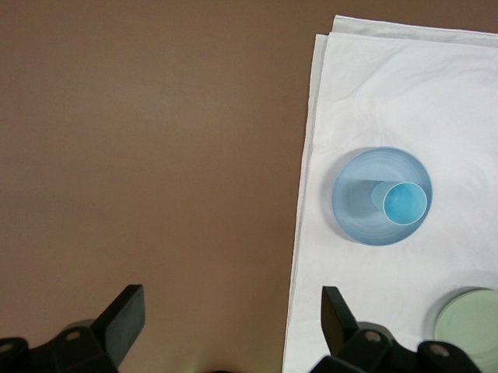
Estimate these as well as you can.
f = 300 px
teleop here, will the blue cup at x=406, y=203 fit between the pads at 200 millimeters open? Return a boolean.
True
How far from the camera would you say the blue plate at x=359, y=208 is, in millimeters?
Looks like 608 millimeters.
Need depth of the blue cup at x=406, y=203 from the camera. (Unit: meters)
The camera is 0.545 meters from the blue cup at x=406, y=203.
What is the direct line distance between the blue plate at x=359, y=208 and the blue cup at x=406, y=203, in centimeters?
9.0 centimeters
